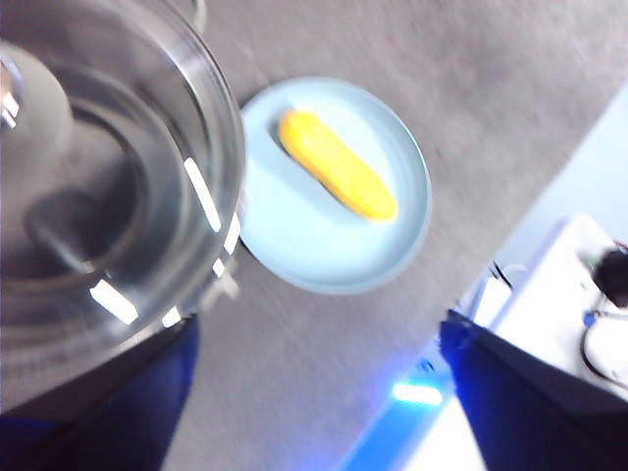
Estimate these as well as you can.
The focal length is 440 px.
Suppose this picture is shown in an ordinary, unmirrored preview. Does the corn appear on the right or left side of the lid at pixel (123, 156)? Right.
In a horizontally flipped print of this photo, which half, left or right, should you tell a friend to check for the lid? Right.
